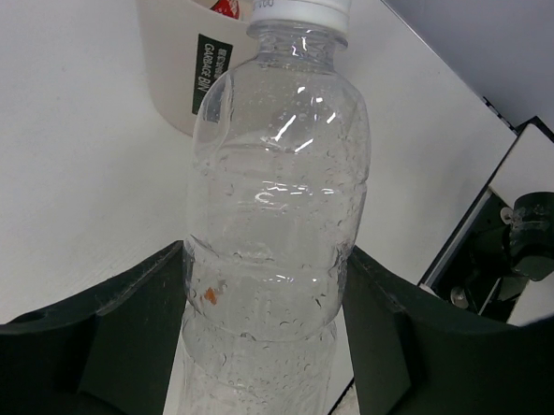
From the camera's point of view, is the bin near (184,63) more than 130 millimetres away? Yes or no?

Yes.

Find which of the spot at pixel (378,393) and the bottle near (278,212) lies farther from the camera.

The bottle near (278,212).

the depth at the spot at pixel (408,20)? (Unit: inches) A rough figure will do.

26 inches.

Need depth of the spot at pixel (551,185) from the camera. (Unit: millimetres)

592 millimetres.

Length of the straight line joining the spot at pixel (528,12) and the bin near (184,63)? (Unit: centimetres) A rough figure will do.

54 centimetres.

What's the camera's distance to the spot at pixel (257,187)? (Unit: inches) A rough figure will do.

4 inches.

